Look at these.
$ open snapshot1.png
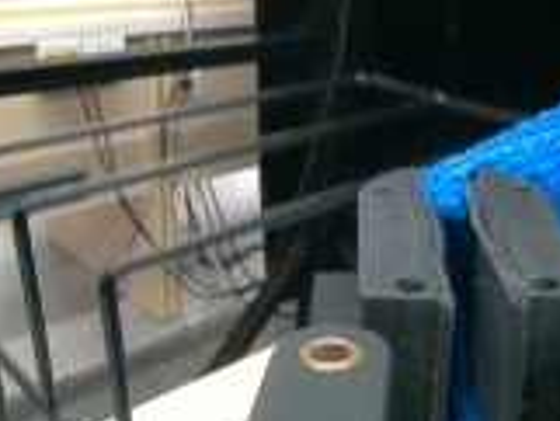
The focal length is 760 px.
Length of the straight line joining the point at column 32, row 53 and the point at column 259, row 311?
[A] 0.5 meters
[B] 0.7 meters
[B]
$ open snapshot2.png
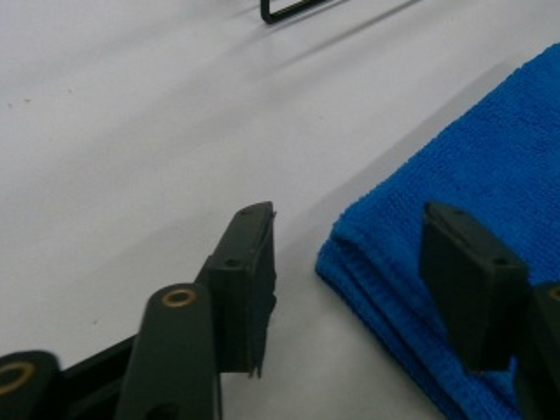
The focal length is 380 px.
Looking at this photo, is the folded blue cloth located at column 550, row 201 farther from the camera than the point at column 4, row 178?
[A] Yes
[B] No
[B]
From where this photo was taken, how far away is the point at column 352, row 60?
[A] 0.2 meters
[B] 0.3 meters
[A]
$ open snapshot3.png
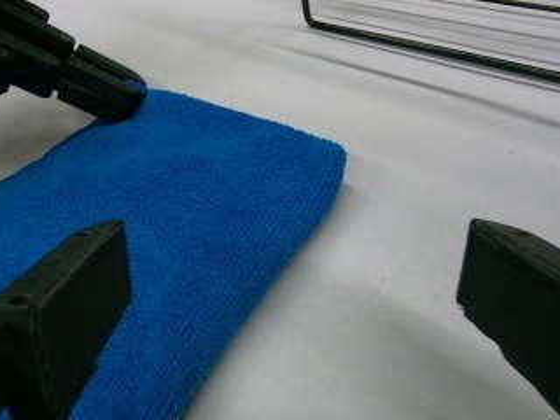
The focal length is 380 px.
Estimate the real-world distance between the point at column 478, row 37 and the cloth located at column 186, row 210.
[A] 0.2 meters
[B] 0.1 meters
[A]
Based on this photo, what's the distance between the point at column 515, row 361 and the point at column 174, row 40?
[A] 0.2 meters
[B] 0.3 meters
[B]
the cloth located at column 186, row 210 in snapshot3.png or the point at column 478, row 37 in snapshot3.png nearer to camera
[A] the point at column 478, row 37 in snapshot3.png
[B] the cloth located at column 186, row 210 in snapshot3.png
[B]
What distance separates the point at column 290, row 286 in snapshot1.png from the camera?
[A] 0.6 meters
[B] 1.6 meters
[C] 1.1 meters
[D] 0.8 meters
[B]
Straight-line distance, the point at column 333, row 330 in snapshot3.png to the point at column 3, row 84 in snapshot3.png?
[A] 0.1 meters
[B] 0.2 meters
[B]
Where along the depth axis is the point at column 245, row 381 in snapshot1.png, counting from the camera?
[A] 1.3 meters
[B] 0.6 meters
[B]
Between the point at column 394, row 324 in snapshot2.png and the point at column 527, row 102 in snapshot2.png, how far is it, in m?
0.1 meters
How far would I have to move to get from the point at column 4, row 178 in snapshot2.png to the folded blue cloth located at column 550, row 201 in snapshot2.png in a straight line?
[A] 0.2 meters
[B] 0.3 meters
[A]
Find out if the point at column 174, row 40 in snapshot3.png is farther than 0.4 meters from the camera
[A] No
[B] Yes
[A]
